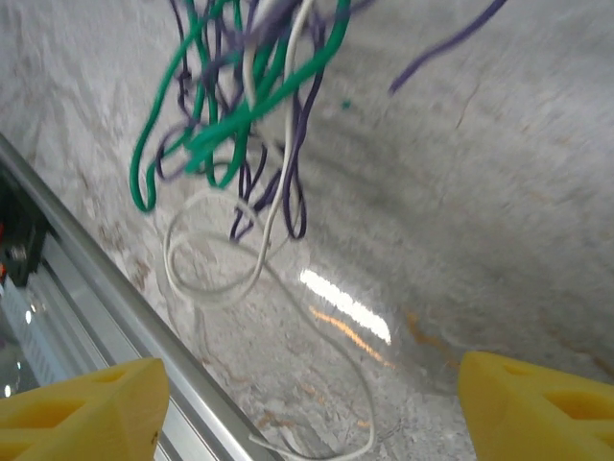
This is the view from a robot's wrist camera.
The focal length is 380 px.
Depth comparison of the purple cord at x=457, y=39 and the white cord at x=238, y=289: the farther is the white cord.
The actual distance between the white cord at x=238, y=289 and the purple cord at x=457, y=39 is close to 13.4 cm.
